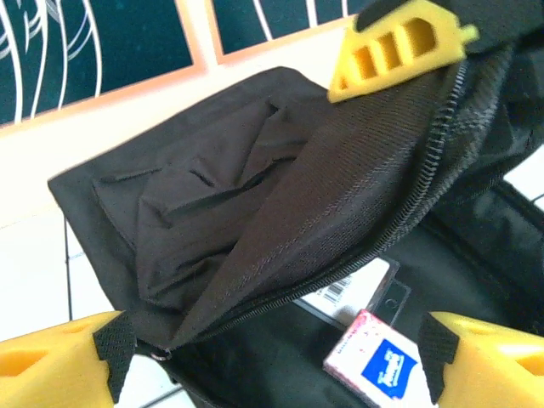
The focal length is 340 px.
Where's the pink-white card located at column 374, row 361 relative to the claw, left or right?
right

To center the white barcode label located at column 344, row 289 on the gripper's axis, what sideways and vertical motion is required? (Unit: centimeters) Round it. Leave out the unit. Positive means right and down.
7, 13

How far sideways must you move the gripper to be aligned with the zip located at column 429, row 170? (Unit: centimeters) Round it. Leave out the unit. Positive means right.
4

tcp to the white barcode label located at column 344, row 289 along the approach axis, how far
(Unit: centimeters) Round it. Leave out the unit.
17

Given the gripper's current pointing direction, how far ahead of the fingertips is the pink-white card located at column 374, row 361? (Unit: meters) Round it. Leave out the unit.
0.10

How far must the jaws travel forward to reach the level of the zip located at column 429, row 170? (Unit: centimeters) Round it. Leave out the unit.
2

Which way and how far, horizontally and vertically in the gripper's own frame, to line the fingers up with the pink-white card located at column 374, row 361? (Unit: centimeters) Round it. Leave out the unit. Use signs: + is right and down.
7, 13

